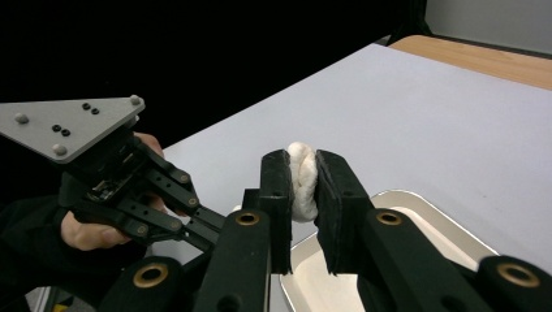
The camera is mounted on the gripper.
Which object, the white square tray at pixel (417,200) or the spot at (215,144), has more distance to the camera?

spot at (215,144)

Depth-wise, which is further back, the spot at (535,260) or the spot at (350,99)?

spot at (350,99)

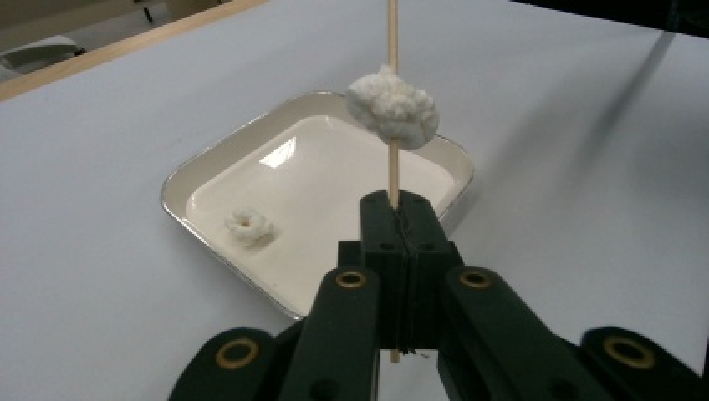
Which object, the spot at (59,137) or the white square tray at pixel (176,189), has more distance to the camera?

spot at (59,137)

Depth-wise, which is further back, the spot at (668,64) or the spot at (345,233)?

spot at (668,64)

